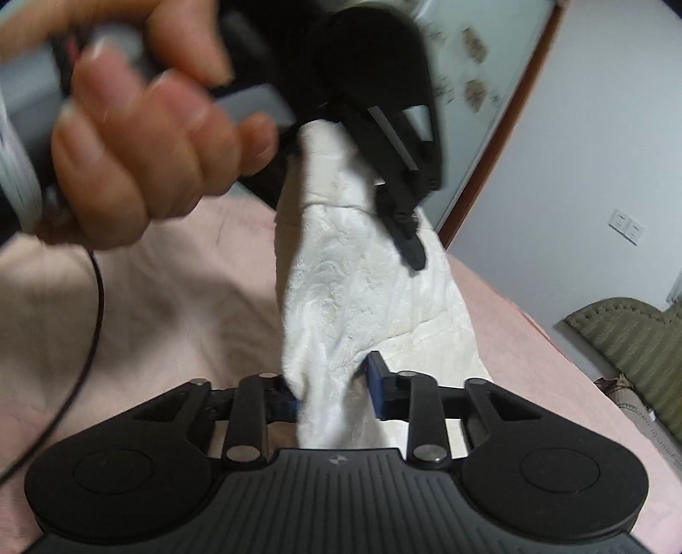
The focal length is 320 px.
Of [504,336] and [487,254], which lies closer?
[504,336]

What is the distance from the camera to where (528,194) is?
4.165 feet

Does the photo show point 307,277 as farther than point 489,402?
Yes

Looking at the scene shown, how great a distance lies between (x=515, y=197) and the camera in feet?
4.316

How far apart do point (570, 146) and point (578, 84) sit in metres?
0.377

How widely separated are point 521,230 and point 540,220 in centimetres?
11.0

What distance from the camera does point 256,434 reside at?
6.5 centimetres

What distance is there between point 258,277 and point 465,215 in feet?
4.810

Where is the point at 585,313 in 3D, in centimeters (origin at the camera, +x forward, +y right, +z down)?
(105.6, 103.2, 10.0)

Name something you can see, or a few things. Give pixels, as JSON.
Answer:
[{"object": "pants", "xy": [354, 298]}, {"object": "black cable", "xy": [94, 341]}, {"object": "pink floral bedspread", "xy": [149, 307]}]

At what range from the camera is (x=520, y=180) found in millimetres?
1293

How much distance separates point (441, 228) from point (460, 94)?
70.3cm

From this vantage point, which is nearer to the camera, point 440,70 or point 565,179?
point 440,70

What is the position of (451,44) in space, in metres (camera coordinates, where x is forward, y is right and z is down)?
(0.872, 0.410, -0.910)

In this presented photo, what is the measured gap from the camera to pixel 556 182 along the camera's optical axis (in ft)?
3.817

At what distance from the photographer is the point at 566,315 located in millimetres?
1146

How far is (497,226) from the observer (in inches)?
54.87

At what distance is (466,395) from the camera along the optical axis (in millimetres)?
86
